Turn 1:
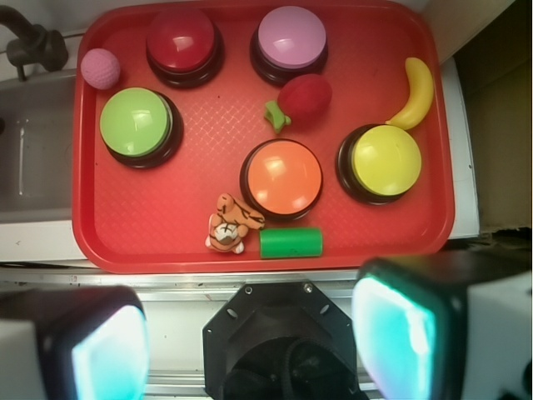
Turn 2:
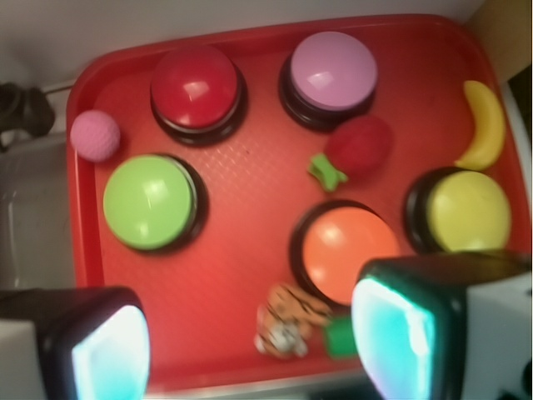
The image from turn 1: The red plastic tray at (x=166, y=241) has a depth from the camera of 11.7in.
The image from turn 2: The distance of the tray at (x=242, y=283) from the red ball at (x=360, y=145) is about 5.9in.
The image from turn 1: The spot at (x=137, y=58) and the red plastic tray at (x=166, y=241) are 8.5in apart.
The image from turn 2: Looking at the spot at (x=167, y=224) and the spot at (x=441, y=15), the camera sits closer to the spot at (x=167, y=224).
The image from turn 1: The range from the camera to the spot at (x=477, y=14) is 9.3in.
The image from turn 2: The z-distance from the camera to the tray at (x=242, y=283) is 9.2in.
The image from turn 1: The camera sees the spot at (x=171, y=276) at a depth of 11.5in.
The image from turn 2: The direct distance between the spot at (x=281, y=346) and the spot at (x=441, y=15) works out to 13.6in.
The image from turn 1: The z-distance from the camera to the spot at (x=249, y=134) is 12.1in.
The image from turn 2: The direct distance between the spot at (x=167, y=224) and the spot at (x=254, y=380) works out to 5.7in.
